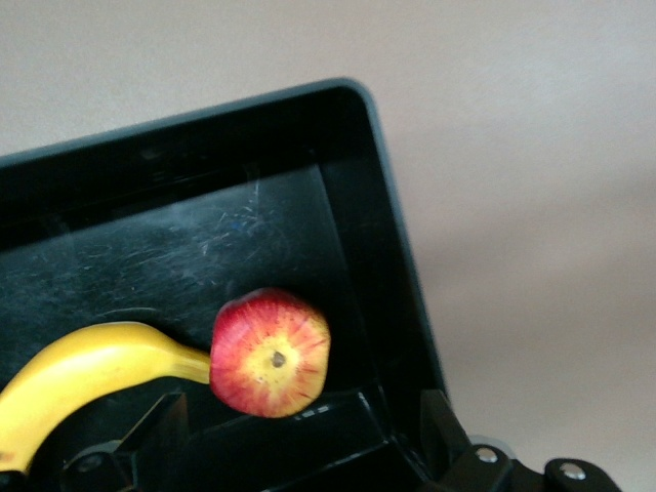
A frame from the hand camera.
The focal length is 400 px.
**Question:** is the spot at (568, 404) further away than 80 cm from cam
(yes/no)
**Answer:** No

**Question:** is the spot at (242, 318) further away than 10 cm from cam
(yes/no)
**Answer:** Yes

**Question:** is the box seen at (384, 235) further away than 40 cm from cam
(yes/no)
**Answer:** No

**Question:** is the spot at (451, 302) further away than 70 cm from cam
(yes/no)
**Answer:** No

**Question:** is the spot at (450, 39) further away than 10 cm from cam
(yes/no)
**Answer:** Yes

